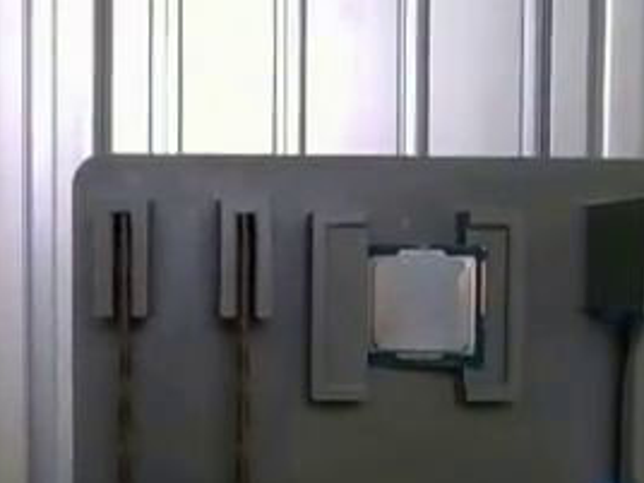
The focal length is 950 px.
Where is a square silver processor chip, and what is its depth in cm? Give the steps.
Position in the image: (421, 287)
Edge pixels: (425, 251), (425, 359)
Size in the image = 359 - 251 = 108 px
Physical size ≈ 3.3 cm
Distance from the camera = focal length * physical size / size in the image = 950 * 3.3 / 108 = 29.0 cm
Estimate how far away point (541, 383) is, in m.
0.297
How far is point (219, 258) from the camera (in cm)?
28.7
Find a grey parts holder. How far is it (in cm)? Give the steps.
Position in the image: (443, 479)
Edge pixels: (76, 469), (614, 472)
Size in the image = sqrt((614 - 76)^2 + (472 - 469)^2) = 538 px
Physical size ≈ 16.9 cm
Distance from the camera = focal length * physical size / size in the image = 950 * 16.9 / 538 = 29.8 cm
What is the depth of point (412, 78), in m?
0.299
